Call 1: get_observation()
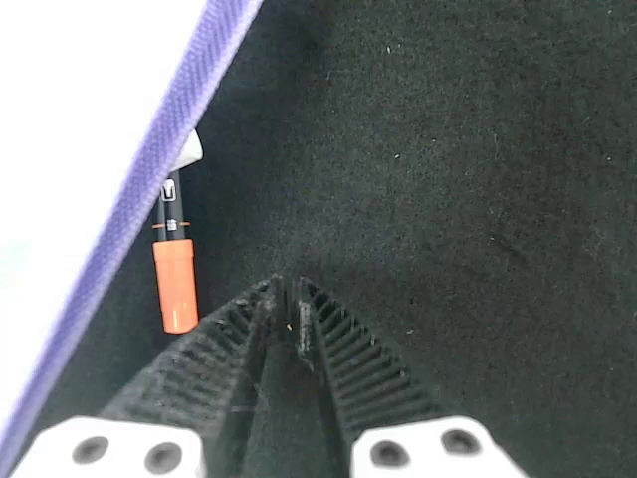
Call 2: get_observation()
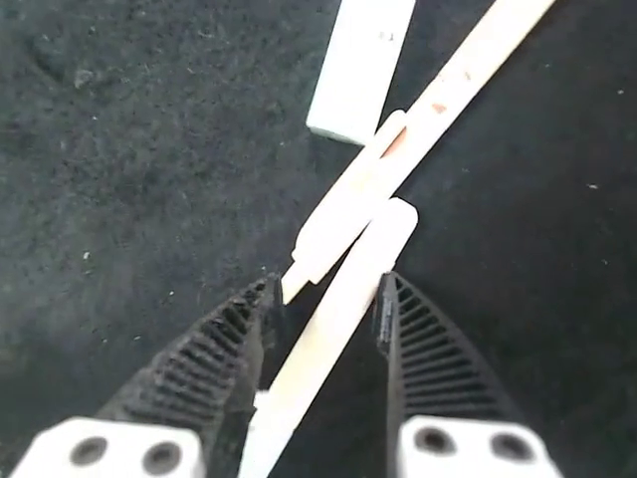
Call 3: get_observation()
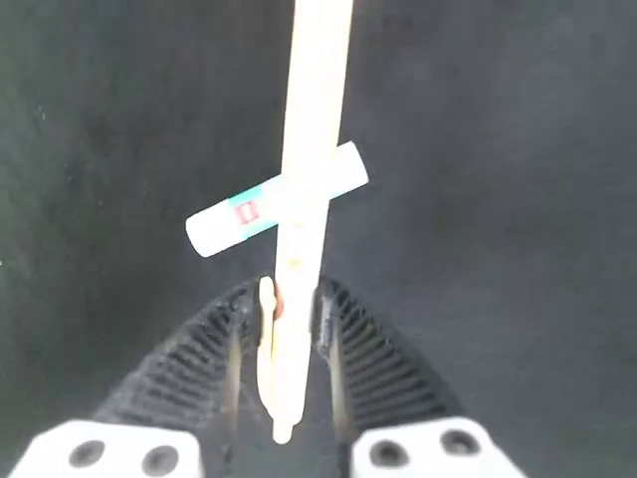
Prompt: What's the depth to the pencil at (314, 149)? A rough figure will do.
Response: Approximately 12 centimeters.

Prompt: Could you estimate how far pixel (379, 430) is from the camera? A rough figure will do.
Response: Approximately 8 centimeters.

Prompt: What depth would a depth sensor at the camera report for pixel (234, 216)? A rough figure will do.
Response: Approximately 21 centimeters.

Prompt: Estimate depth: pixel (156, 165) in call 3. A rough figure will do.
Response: Approximately 20 centimeters.

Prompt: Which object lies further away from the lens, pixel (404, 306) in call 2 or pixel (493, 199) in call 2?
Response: Pixel (493, 199) in call 2.

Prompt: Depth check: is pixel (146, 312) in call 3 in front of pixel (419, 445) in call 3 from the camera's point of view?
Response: No.

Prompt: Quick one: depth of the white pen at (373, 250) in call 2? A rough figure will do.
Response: Approximately 14 centimeters.

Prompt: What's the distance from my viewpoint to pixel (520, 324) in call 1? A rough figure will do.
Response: Approximately 15 centimeters.

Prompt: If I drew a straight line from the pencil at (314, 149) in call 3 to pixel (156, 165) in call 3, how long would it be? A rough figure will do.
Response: Approximately 11 centimeters.

